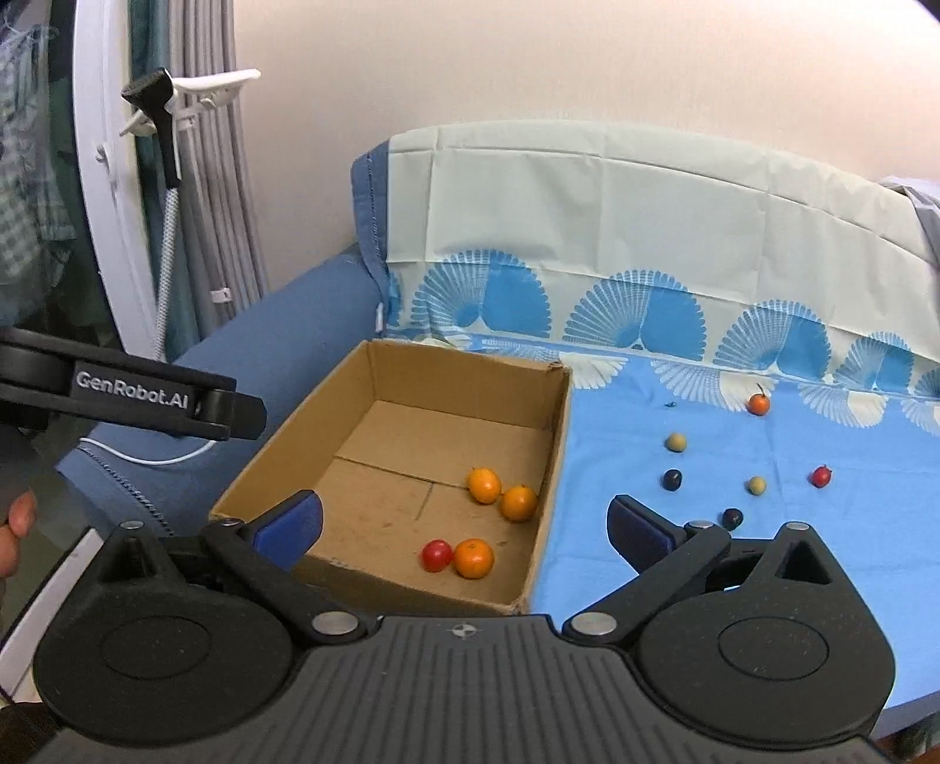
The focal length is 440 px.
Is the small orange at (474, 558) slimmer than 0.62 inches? no
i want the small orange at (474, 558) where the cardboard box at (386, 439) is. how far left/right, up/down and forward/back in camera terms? left by 4.4 inches, up by 3.6 inches, forward by 7.3 inches
